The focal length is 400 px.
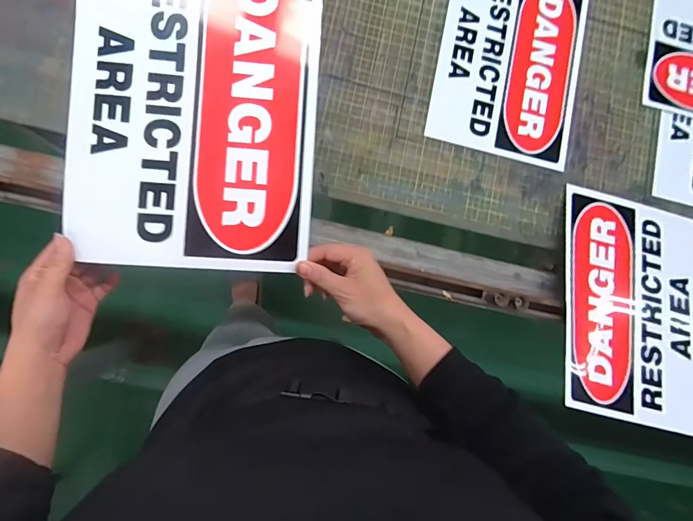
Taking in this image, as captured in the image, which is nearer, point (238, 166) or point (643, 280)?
point (238, 166)

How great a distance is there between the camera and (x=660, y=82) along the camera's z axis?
2.415 ft

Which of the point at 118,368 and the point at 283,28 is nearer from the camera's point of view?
the point at 283,28

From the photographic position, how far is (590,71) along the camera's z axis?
71.6cm

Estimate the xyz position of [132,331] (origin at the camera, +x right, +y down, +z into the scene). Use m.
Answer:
(-0.673, 0.220, 1.239)

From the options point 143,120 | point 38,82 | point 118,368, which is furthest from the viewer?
point 118,368

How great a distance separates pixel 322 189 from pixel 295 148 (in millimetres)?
200

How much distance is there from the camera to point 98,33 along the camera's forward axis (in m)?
0.389

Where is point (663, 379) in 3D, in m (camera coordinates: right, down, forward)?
(0.494, 0.184, 0.658)

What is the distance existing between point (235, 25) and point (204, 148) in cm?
13.7

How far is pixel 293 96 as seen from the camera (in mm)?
419

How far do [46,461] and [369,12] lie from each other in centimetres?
73.4

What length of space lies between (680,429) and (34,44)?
112.8 cm

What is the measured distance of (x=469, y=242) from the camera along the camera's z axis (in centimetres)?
229.0

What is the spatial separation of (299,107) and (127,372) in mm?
1159

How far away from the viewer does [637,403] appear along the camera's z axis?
63.8 cm

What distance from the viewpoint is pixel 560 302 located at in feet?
2.091

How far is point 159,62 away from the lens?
0.400m

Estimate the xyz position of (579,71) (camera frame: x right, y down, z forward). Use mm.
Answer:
(412, -338, 708)

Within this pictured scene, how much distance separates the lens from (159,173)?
1.321 ft

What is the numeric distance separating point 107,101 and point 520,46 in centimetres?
65.7

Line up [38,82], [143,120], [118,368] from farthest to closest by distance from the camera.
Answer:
[118,368] > [38,82] > [143,120]
